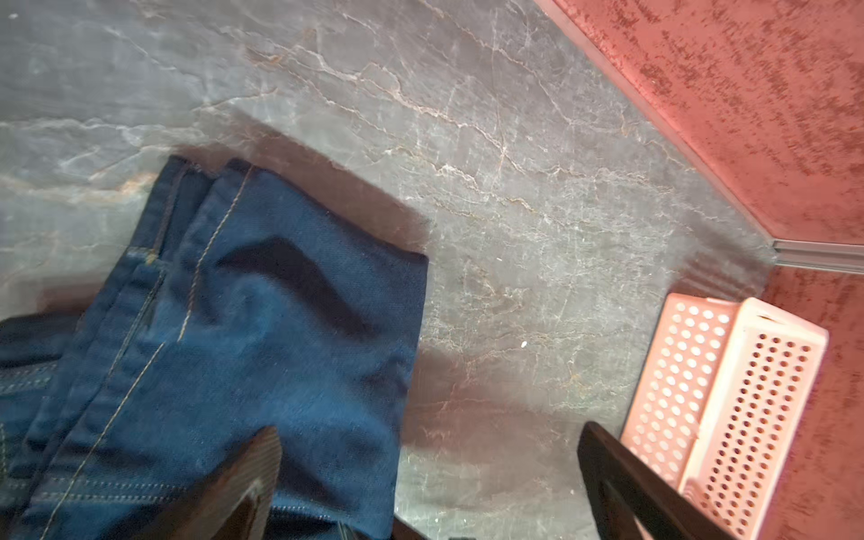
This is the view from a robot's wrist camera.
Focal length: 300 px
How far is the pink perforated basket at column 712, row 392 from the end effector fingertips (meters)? 0.414
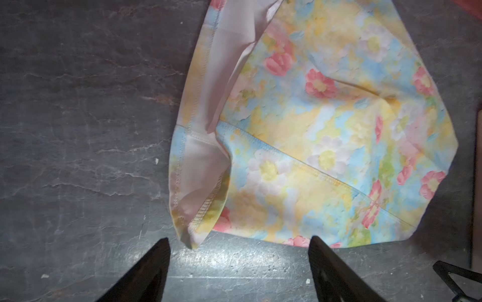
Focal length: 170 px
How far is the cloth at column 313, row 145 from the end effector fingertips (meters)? 0.139
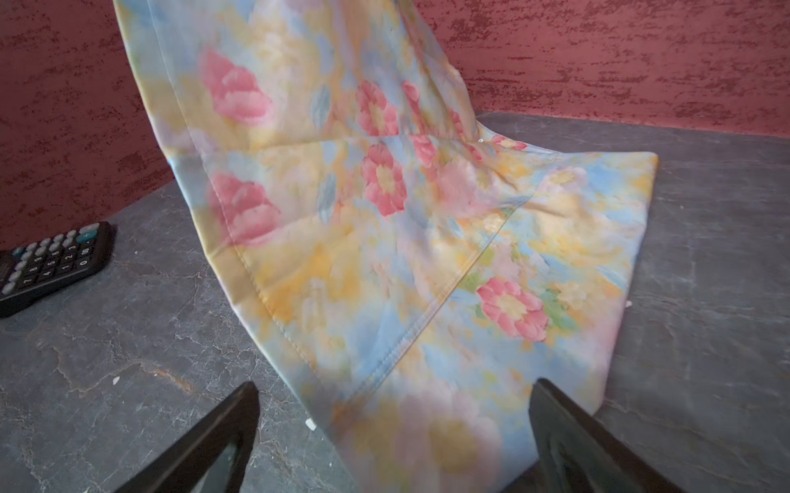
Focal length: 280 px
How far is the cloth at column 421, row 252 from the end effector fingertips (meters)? 0.139
